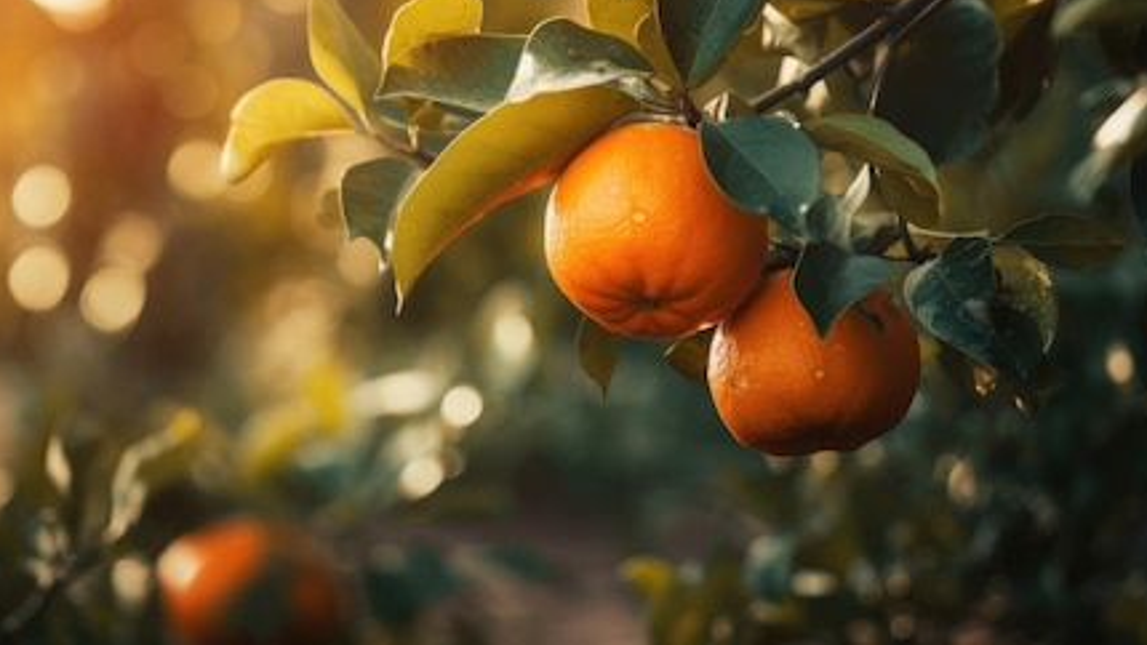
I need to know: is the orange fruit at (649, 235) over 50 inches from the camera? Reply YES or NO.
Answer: NO
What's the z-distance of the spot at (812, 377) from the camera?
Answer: roughly 25.1 inches
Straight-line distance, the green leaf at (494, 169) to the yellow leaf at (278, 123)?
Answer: roughly 5.0 inches
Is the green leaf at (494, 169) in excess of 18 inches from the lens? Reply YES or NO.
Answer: YES
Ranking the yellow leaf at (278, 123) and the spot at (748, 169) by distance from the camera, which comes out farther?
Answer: the yellow leaf at (278, 123)
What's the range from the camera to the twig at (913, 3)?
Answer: roughly 25.9 inches
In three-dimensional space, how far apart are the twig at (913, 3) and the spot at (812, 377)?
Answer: roughly 5.0 inches
